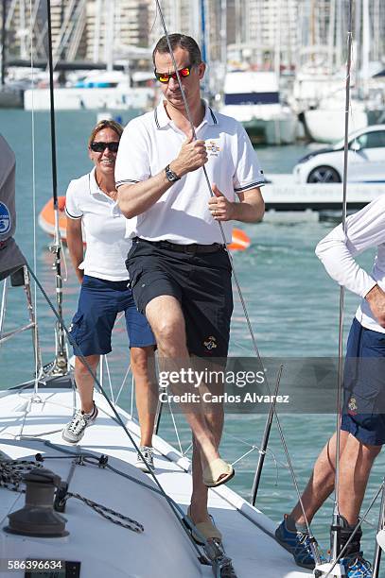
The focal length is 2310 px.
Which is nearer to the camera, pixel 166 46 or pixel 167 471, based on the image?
pixel 166 46

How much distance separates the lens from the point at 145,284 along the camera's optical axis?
777cm

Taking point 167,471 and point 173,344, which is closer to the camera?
point 173,344

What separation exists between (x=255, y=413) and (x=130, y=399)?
9.07 ft

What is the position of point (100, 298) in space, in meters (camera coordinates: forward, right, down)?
(10.67, -0.42, 0.05)

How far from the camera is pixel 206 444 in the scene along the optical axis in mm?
7395

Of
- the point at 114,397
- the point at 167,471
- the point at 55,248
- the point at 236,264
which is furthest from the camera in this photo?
the point at 236,264

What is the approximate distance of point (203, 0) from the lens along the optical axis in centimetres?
7006

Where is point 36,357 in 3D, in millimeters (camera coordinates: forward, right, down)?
(12211, -826, 363)

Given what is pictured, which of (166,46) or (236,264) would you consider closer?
(166,46)

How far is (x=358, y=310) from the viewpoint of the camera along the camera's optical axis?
7.77 m

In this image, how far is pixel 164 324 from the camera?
7.45m

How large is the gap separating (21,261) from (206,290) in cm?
90

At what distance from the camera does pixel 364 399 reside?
24.7 ft

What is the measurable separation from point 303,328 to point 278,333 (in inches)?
24.2

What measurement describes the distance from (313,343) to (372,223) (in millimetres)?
15050

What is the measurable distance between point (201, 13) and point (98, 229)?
61.0 metres

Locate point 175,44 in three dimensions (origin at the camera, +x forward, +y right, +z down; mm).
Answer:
(7703, -57, -816)

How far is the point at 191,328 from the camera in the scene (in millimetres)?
7828

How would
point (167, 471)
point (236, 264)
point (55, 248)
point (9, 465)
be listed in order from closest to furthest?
1. point (9, 465)
2. point (167, 471)
3. point (55, 248)
4. point (236, 264)

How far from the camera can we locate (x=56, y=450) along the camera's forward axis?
802cm

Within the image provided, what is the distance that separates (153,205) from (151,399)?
259cm

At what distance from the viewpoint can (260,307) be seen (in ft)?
88.0
